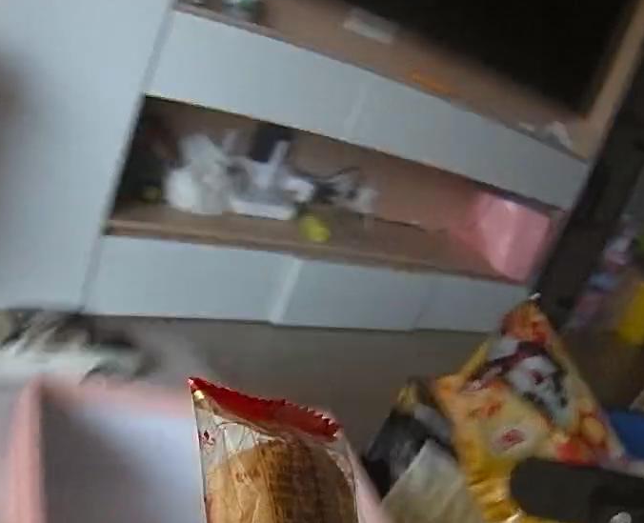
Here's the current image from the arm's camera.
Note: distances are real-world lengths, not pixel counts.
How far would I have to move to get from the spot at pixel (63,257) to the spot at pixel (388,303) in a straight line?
About 107 centimetres, straight-line.
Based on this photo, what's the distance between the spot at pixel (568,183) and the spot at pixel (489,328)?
62 centimetres
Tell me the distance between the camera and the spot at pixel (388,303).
226 centimetres, roughly.
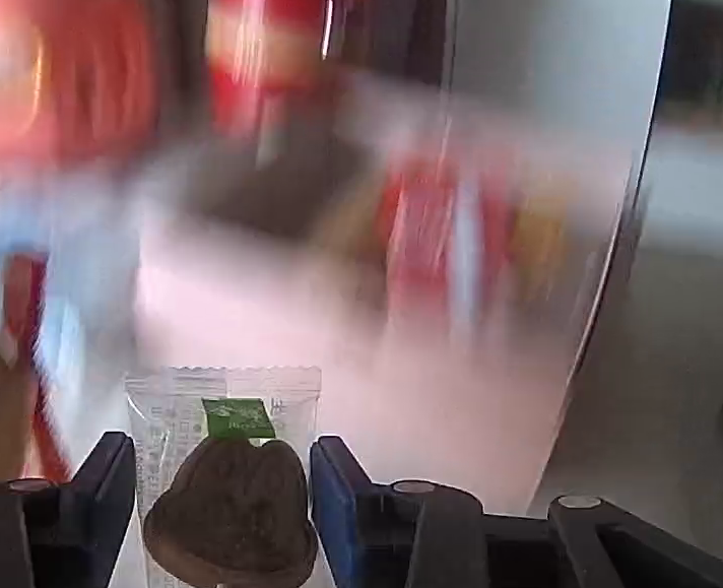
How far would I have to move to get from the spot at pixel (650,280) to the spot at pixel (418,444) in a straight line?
About 129 centimetres, straight-line.
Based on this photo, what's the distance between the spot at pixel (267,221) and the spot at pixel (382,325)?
16 centimetres
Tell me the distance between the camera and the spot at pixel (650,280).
148 centimetres, roughly.
